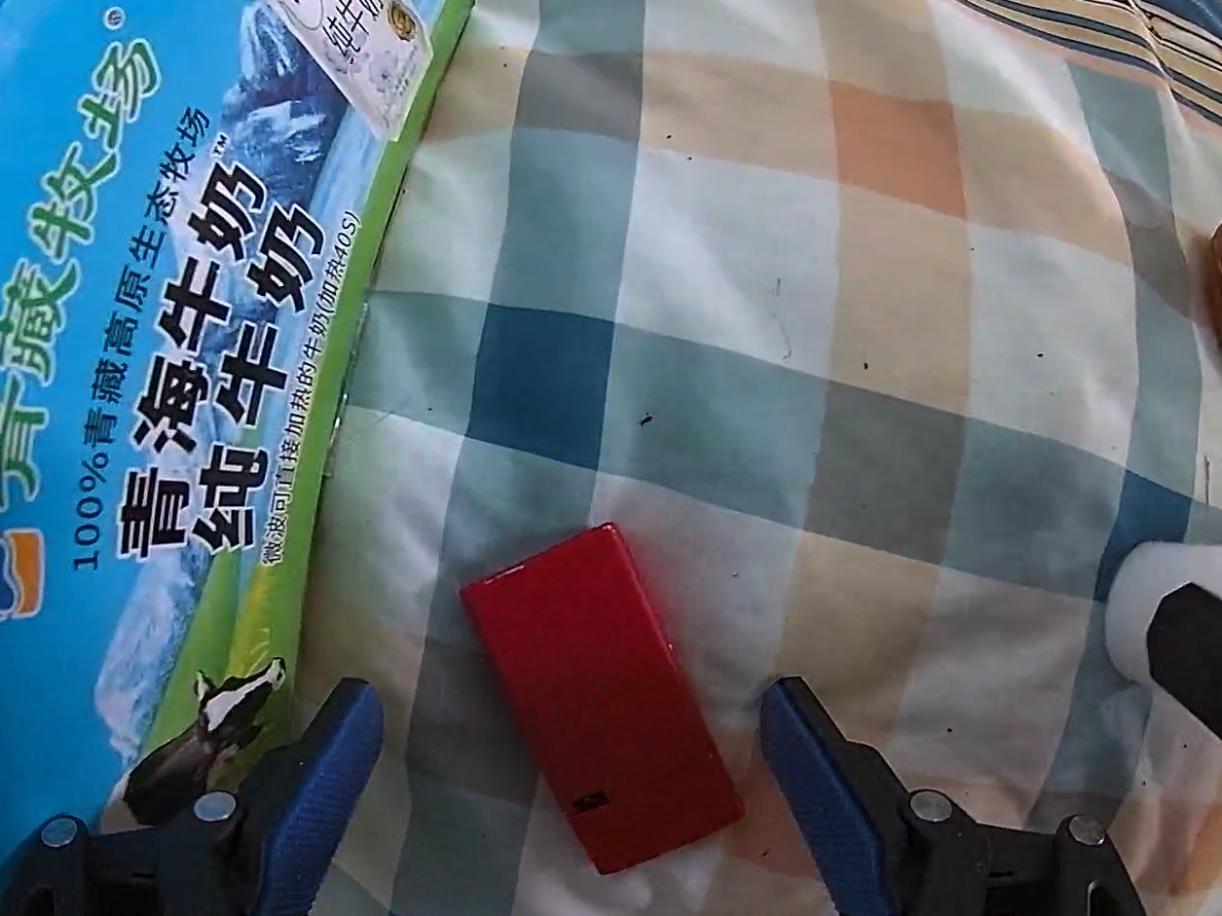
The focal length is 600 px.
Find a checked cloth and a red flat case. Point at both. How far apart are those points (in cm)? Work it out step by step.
Checked cloth: pixel (760, 300), depth ~ 10.8 cm
Red flat case: pixel (600, 699), depth ~ 11.0 cm
Offset in the image plane ~ 8.3 cm
Depth offset = 11.0 - 10.8 = 0.2 cm
Total distance = sqrt(offset in the image plane**2 + depth offset**2) = sqrt(8.3**2 + 0.2**2) = 8.3 cm
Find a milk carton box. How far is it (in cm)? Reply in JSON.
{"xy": [108, 368], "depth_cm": 6.4}
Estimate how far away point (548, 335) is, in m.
0.119
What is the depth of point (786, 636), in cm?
11.0
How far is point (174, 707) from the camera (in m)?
0.090
